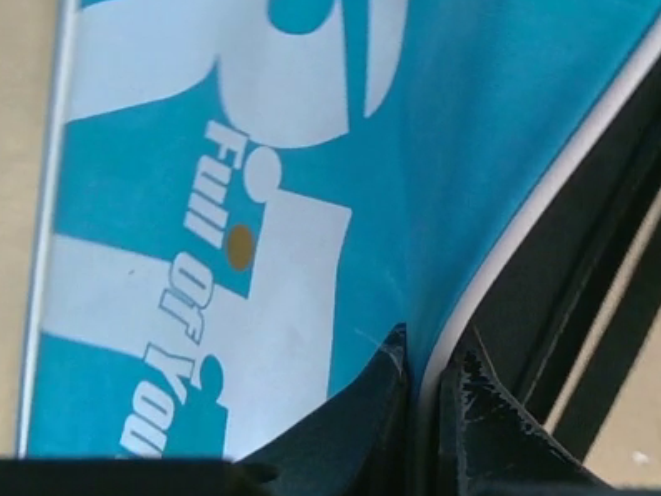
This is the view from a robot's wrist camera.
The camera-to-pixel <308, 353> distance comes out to 20.6 cm.
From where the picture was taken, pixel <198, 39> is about 21.0 cm away.
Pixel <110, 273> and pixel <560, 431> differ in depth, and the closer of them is pixel <110, 273>.
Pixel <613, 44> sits 12.6 cm from the camera.
